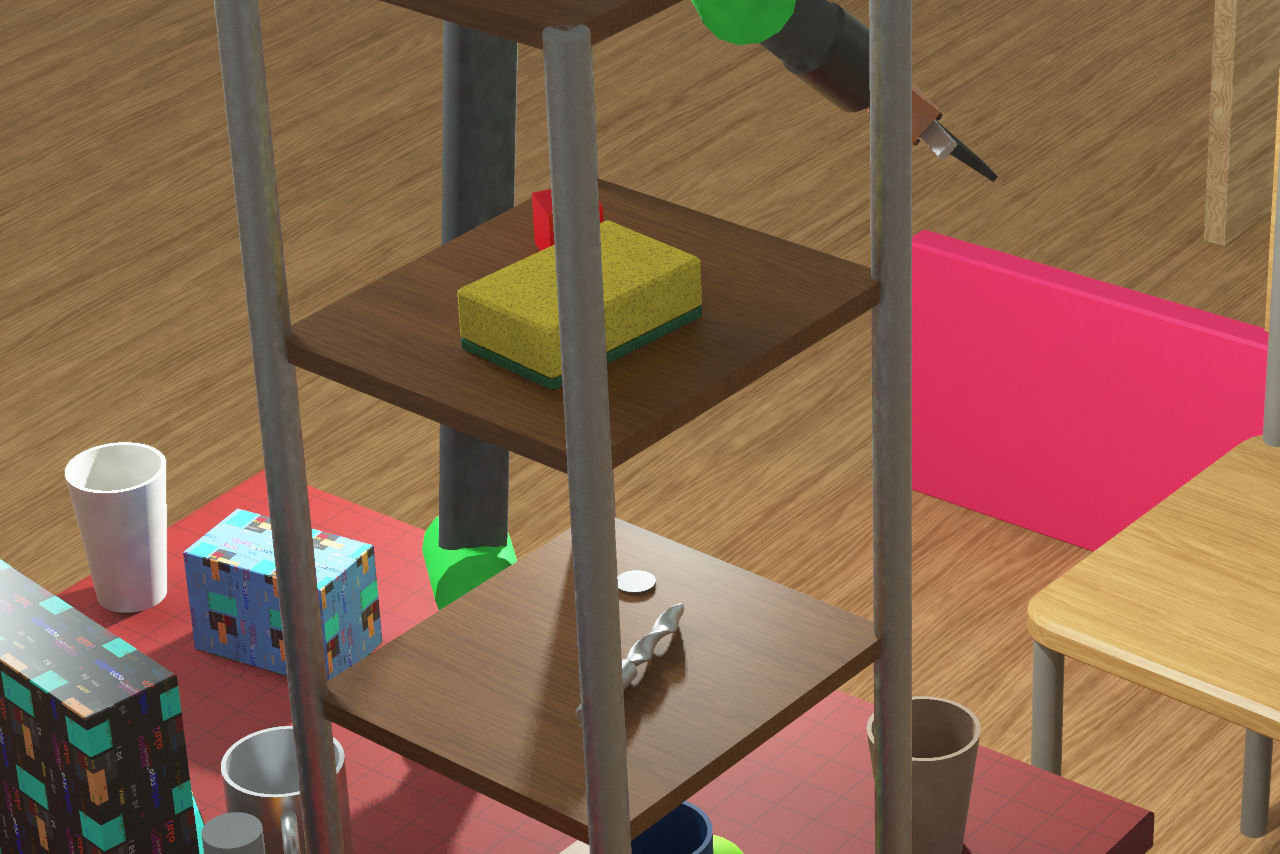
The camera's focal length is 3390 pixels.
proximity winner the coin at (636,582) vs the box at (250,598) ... The coin.
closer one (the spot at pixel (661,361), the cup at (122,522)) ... The spot at pixel (661,361).
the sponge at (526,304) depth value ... 6 feet.
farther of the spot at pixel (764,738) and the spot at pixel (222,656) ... The spot at pixel (222,656).
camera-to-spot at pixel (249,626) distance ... 8 feet.
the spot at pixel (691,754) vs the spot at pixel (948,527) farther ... The spot at pixel (948,527).
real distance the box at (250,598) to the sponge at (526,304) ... 2 feet.
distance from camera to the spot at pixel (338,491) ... 14 feet.
